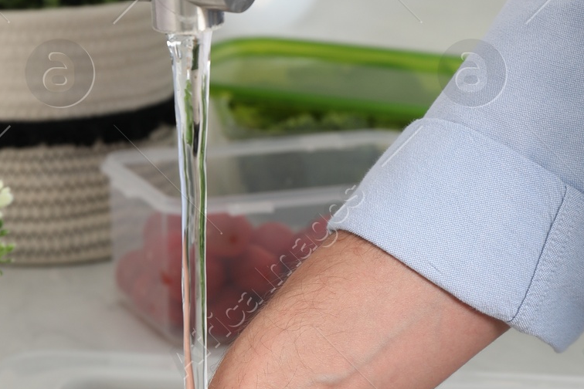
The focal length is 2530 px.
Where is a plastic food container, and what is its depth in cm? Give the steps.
Pixel: (239, 221)
Opposite edges: (116, 276), (390, 143)
Size in pixels = sqrt((390 - 116)^2 + (276 - 143)^2) = 305 px
True size ≈ 15.9 cm
Distance from the camera = focal length * true size / size in pixels = 2530 * 15.9 / 305 = 131.9 cm
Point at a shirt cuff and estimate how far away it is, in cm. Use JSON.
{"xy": [494, 230], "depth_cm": 105.2}
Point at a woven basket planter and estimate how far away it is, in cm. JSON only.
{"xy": [47, 108], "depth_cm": 135.6}
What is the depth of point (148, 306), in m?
1.314
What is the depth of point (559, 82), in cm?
106.8
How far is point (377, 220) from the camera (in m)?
1.048
